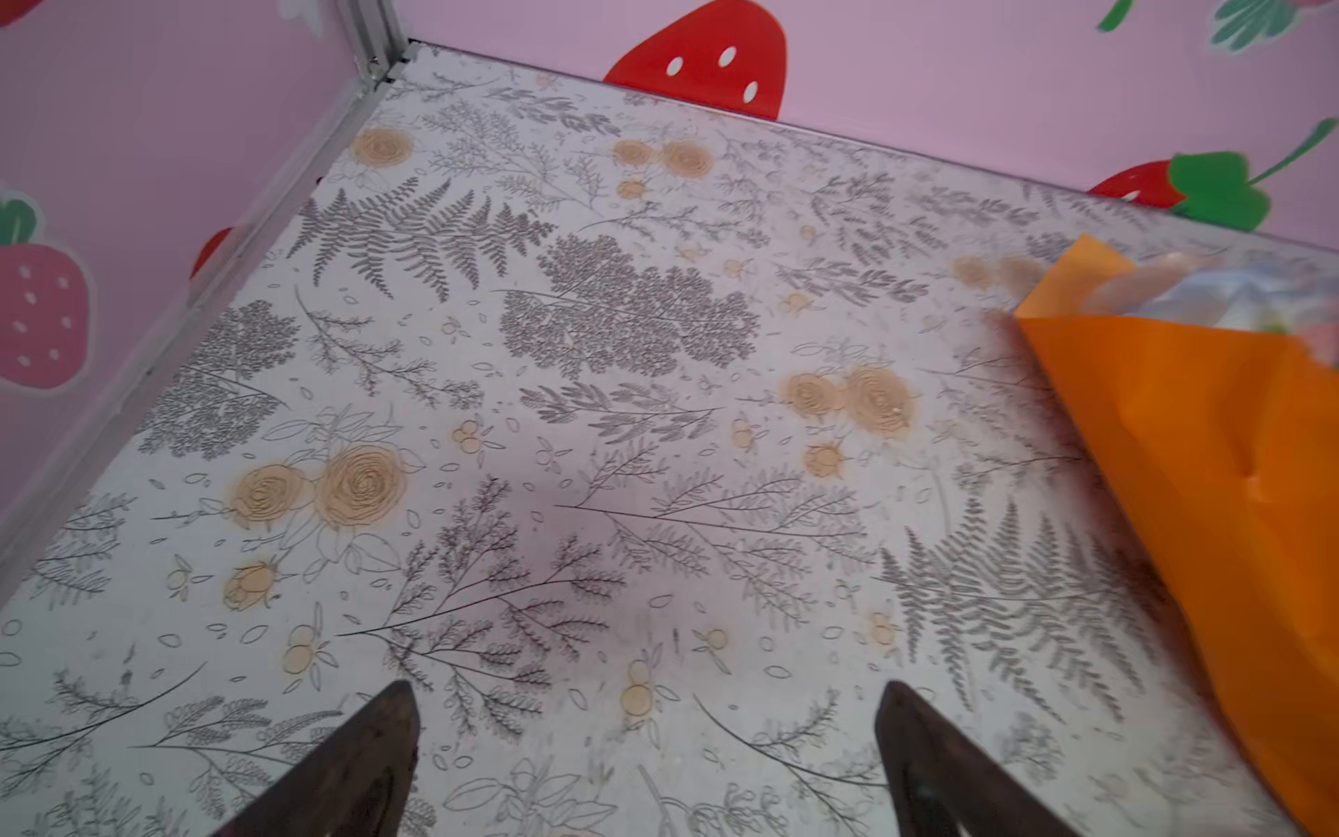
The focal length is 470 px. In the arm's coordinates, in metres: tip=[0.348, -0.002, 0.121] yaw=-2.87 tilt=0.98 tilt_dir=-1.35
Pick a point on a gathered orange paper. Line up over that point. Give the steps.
Gathered orange paper: pixel (1169, 440)
Going straight down, the gripper lands at: (622, 715)
Error right in the image ≈ 0.238 m
Error up in the image ≈ 0.097 m
Image right, in the arm's axes = (cos(yaw), sin(yaw)) = (cos(-2.87), sin(-2.87)) = (-0.963, -0.268)
Image up, in the arm's axes = (-sin(yaw), cos(yaw)) = (0.268, -0.963)
Move = error right · image right + error up · image up = 0.238 · (-0.963, -0.268) + 0.097 · (0.268, -0.963) = (-0.203, -0.157) m
New position = tip + move = (0.348, -0.002) + (-0.203, -0.157) = (0.145, -0.159) m
Length of the move = √((-0.203)² + (-0.157)²) = 0.257 m
Already lined up (within 0.02 m)? 0.257 ≥ 0.02, so no
